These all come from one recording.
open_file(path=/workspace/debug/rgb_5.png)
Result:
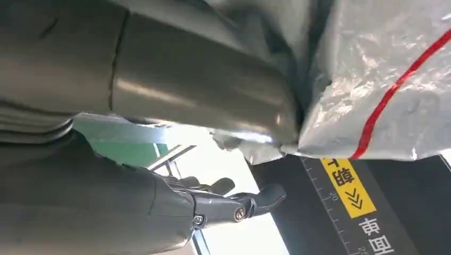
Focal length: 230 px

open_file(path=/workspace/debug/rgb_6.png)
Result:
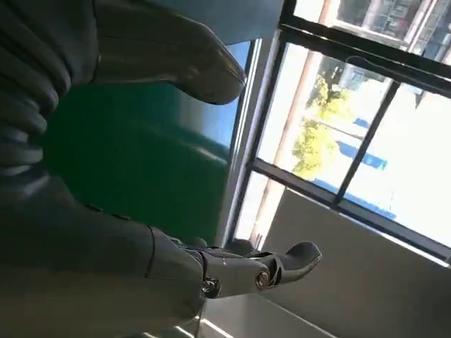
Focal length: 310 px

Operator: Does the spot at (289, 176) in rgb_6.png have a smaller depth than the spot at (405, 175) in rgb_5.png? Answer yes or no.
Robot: No.
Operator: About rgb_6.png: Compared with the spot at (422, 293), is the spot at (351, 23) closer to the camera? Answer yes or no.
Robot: Yes.
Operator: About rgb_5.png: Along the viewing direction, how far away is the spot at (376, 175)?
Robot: 204 millimetres.
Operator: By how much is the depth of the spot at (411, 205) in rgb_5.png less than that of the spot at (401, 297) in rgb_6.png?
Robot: 2746 millimetres.
